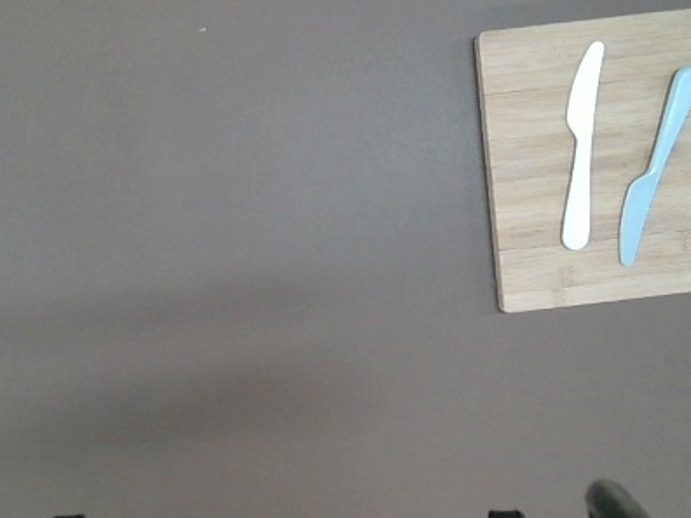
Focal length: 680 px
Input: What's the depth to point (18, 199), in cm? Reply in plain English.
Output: Seen from the camera, point (18, 199) lies at a depth of 57.4 centimetres.
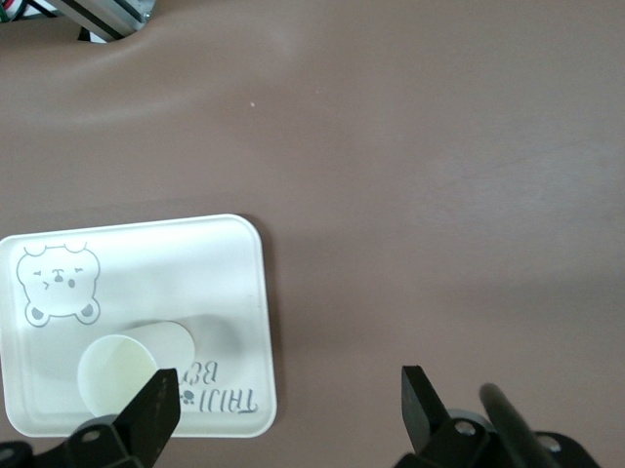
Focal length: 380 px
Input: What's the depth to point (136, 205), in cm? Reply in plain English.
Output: Seen from the camera, point (136, 205) lies at a depth of 39.4 centimetres.
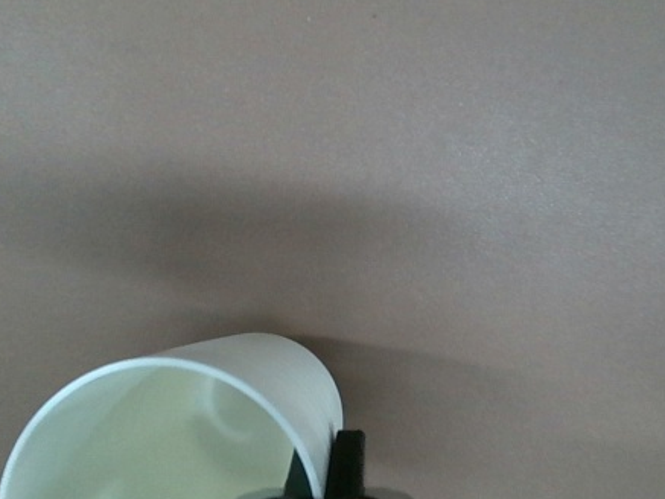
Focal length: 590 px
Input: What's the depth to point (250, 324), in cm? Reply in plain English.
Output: Seen from the camera, point (250, 324) lies at a depth of 21.4 centimetres.
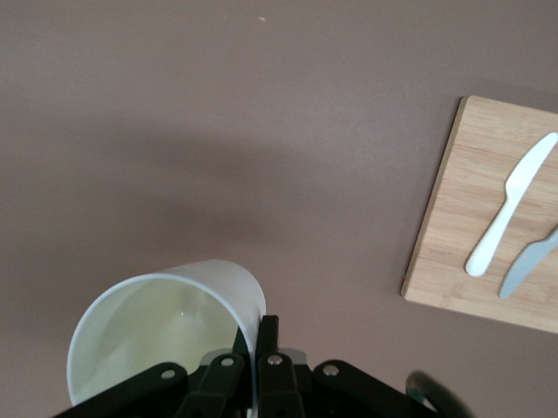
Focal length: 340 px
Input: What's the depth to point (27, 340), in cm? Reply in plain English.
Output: Seen from the camera, point (27, 340) lies at a depth of 43.8 centimetres.
